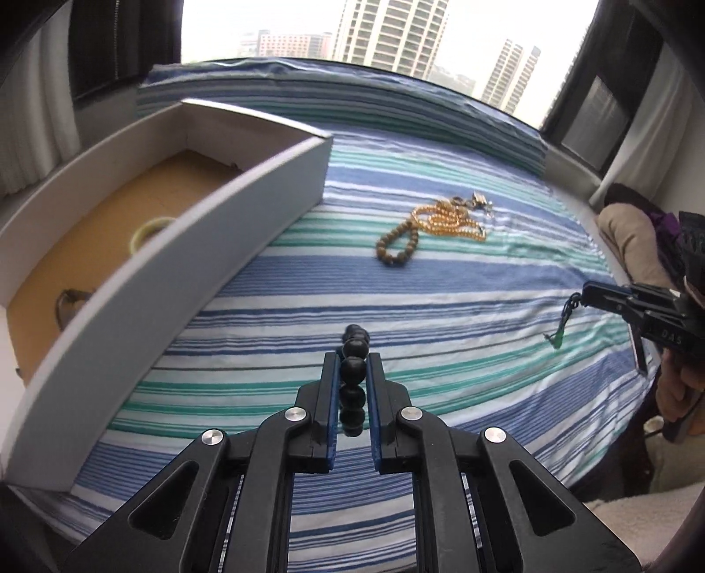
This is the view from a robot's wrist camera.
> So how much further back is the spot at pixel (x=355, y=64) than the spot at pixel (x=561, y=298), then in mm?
182
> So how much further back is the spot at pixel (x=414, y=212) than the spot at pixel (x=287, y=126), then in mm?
102
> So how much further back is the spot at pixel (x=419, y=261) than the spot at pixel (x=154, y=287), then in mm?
170
